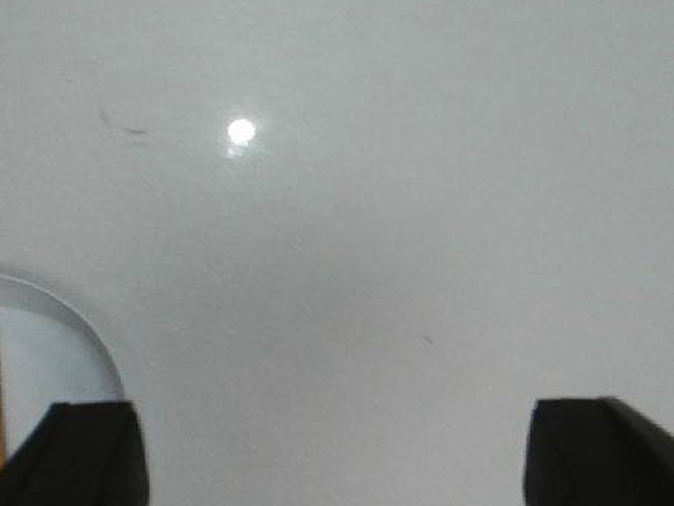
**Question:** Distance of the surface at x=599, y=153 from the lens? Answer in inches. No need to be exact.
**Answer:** 16 in.

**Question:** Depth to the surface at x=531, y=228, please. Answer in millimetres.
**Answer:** 397 mm.

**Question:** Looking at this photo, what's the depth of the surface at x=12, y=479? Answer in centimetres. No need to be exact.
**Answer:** 9 cm.

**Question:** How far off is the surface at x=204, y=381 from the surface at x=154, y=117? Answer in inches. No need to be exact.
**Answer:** 6 in.

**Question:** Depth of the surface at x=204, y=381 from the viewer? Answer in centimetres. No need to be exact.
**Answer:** 37 cm.

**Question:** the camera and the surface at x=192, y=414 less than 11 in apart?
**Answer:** No.

